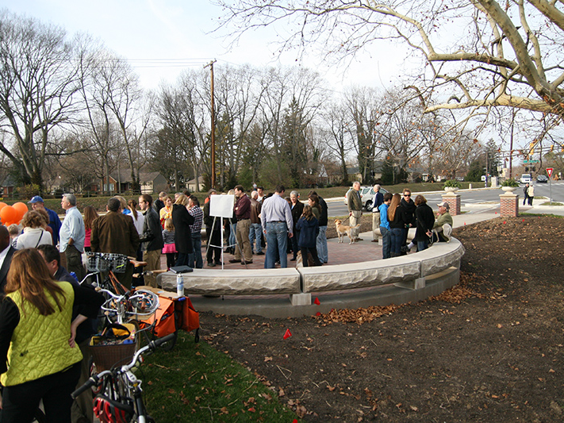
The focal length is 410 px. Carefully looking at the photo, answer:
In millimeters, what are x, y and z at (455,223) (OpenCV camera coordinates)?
(8000, 548, 18467)

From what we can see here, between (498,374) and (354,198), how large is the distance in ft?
27.3

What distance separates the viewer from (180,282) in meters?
5.32

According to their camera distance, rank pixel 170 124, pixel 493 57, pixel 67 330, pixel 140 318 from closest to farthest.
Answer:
1. pixel 67 330
2. pixel 140 318
3. pixel 493 57
4. pixel 170 124

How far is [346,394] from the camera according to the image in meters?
4.22

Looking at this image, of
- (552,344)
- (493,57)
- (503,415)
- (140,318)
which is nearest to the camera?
(503,415)

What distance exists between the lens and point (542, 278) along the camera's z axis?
28.8 feet

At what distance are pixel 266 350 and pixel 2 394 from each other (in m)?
3.01

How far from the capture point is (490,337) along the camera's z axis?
569 cm

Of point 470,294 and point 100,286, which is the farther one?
point 470,294

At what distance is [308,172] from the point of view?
2378 inches

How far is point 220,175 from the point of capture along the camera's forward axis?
5372 centimetres

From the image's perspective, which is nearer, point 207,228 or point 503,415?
point 503,415

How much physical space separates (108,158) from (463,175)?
5927 centimetres

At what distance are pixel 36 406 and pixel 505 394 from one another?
4.31m

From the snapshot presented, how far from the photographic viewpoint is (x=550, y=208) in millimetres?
24278

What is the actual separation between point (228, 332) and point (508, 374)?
3542mm

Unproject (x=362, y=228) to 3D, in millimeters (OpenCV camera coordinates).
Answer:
(3416, 703, 17034)

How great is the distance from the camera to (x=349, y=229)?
13.0 m

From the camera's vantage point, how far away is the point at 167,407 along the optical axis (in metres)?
3.82

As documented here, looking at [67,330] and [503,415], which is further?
[503,415]

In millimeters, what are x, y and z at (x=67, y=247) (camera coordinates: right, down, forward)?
(-3469, 578, 6680)

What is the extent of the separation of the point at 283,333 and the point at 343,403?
5.86 feet
